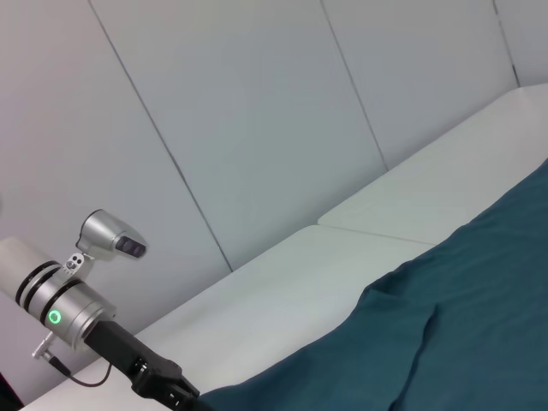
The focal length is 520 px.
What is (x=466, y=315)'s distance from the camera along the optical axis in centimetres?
51.3

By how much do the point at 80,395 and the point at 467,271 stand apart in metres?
0.57

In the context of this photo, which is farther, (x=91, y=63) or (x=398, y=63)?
(x=398, y=63)

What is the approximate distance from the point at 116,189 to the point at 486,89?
81.4 cm

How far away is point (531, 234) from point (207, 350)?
0.43 meters

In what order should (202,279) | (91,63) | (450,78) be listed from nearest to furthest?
(91,63), (202,279), (450,78)

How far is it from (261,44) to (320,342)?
22.79 inches

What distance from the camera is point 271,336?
0.66 meters

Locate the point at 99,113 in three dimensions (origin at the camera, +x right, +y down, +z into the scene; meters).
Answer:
(-0.289, -0.152, 0.842)

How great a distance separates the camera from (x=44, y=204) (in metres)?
0.83

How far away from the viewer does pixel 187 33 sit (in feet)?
2.89

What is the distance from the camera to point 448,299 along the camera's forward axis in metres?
0.55

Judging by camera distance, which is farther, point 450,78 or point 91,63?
point 450,78

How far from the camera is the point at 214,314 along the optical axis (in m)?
0.80

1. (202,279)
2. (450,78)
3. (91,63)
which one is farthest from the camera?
(450,78)

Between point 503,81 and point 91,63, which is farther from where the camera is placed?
point 503,81

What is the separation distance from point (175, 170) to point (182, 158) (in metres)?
0.02

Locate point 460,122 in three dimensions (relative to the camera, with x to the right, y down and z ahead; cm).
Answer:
(39.4, -18.6, 113.4)

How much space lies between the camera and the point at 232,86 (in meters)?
0.93

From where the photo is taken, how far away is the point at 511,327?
46.9cm

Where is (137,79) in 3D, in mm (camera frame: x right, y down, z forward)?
(-232, -211, 858)

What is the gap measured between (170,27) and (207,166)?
23.9 centimetres

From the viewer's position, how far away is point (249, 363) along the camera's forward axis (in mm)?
622
